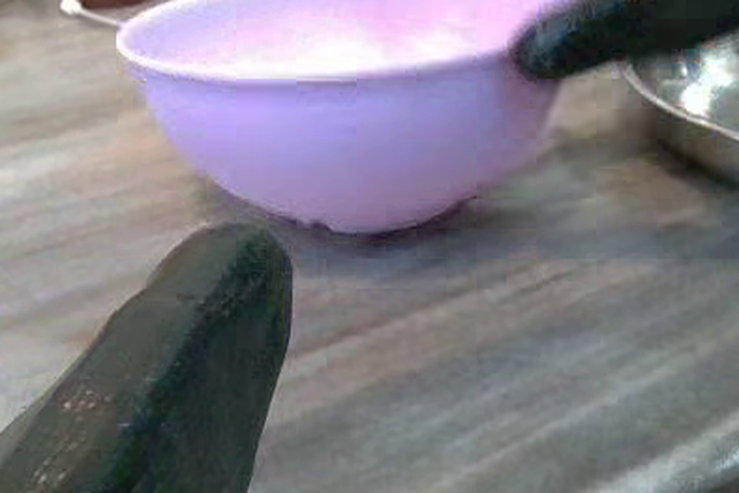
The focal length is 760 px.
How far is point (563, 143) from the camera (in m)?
0.304
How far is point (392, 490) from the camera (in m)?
0.164
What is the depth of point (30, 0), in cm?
46.8
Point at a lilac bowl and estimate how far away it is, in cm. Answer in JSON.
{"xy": [353, 102], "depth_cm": 18.0}
